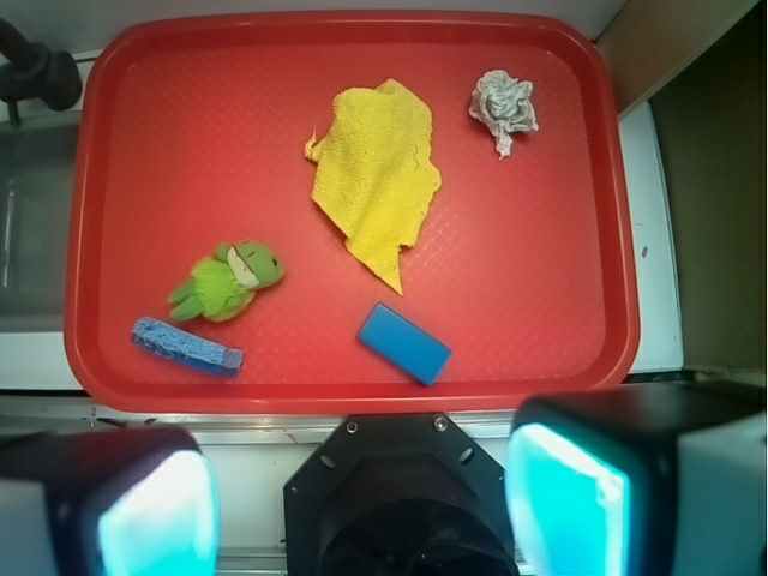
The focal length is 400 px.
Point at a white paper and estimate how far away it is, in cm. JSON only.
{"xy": [504, 108], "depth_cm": 29.1}
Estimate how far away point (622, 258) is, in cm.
28.5
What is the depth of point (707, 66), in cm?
25.2
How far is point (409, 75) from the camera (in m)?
0.309
